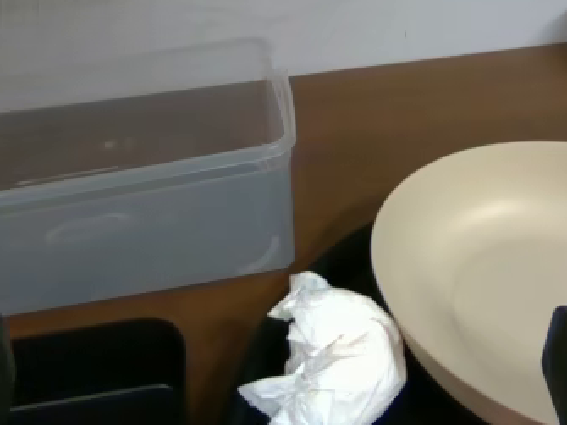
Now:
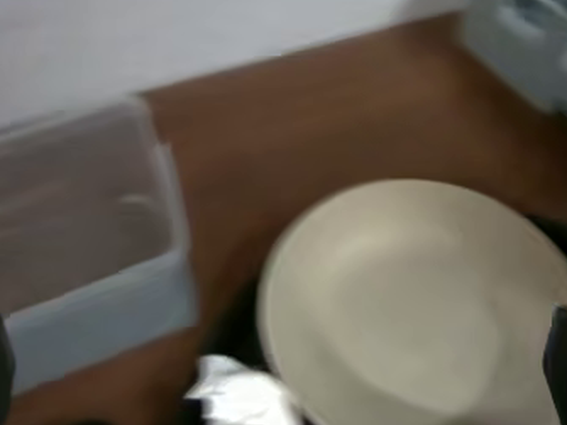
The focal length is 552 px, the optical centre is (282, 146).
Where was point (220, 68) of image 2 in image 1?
[352, 67]
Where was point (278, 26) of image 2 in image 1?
[418, 28]
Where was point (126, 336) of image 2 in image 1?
[210, 257]
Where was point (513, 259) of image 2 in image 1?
out of view
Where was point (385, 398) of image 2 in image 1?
[521, 378]
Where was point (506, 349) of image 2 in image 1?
out of view
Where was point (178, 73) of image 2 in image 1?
[308, 66]
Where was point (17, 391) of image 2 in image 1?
[84, 301]
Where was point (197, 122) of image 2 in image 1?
[320, 107]
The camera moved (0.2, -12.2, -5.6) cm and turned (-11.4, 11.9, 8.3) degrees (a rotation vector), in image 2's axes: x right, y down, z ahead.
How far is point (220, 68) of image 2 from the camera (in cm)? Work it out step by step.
Same point in image 1: (352, 67)
Lens distortion: small
Corrected for the turn = (352, 67) rotated by (11.4, -11.9, -8.3) degrees = (217, -51)
Parallax in y = -51 - 68 = -119 px
Pixels from centre = -51 - 146 = -197 px
Depth = (focal length * move down - pixels from centre * move ahead) / parallax = (552 * (-12.2) - (-197) * (-5.6)) / (-119) = (-6734.4 - 1103.2) / (-119) = -7837.6 / (-119) = 65.9 cm
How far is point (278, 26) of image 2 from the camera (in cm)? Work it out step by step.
Same point in image 1: (418, 28)
Lens distortion: small
Corrected for the turn = (418, 28) rotated by (11.4, -11.9, -8.3) degrees = (279, -100)
Parallax in y = -100 - 26 = -126 px
Pixels from centre = -100 - 146 = -246 px
Depth = (focal length * move down - pixels from centre * move ahead) / parallax = (552 * (-12.2) - (-246) * (-5.6)) / (-126) = (-6734.4 - 1377.6) / (-126) = -8112 / (-126) = 64.4 cm
